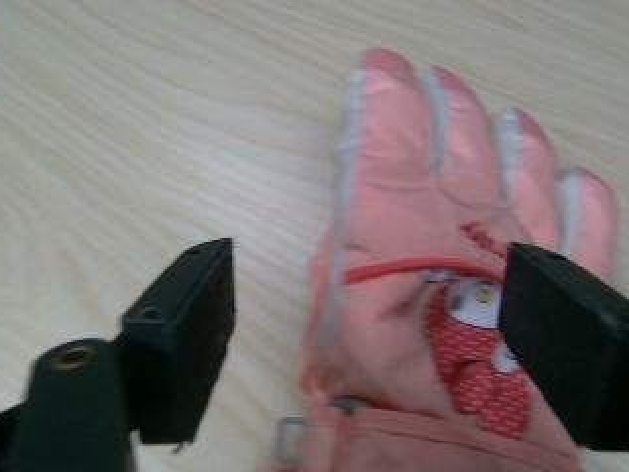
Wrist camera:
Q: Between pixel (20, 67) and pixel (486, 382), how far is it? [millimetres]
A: 276 millimetres.
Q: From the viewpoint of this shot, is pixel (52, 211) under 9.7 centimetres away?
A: Nope.
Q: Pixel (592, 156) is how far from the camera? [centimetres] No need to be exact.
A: 18 centimetres.
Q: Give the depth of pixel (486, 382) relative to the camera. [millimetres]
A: 134 millimetres.
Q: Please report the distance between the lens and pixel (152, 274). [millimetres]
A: 180 millimetres.
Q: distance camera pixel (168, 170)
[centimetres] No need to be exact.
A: 20 centimetres.
